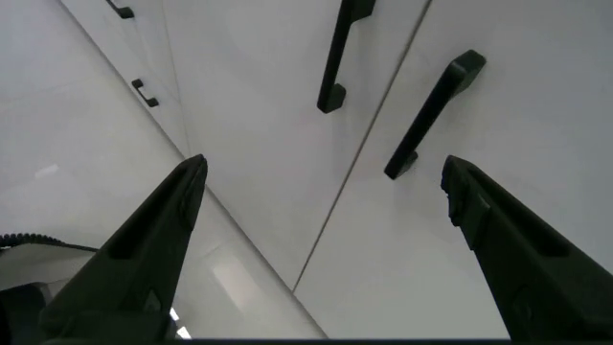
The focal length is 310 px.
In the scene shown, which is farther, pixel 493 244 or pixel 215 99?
pixel 215 99

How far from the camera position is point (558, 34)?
0.139m

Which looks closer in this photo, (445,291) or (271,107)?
(445,291)

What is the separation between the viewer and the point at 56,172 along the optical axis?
2.744 feet

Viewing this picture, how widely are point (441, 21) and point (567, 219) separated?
5.24 inches

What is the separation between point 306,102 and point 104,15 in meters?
0.742

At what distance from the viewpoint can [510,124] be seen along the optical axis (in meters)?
0.173

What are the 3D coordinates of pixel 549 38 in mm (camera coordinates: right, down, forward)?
(115, -63, 143)

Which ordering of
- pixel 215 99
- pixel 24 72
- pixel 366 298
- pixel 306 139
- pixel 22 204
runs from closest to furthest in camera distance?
1. pixel 306 139
2. pixel 366 298
3. pixel 215 99
4. pixel 22 204
5. pixel 24 72

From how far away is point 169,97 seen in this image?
2.187 ft

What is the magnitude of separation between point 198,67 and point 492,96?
416 mm

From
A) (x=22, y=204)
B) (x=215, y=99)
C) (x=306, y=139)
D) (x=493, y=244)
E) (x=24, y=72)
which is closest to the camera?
(x=493, y=244)

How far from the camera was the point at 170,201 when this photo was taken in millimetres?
99

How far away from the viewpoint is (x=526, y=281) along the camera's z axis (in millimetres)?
75

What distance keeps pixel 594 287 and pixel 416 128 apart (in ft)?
0.472

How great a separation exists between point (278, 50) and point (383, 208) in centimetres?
18.2

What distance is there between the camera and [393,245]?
307 millimetres

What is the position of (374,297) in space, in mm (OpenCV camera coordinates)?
(87, 151, 381)

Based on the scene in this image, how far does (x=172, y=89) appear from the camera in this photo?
0.617m

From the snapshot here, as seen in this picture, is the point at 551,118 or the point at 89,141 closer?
the point at 551,118

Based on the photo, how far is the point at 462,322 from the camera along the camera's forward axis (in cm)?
28.0

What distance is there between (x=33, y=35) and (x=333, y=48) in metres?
1.375

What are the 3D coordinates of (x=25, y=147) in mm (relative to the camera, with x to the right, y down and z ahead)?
(-778, -78, 869)
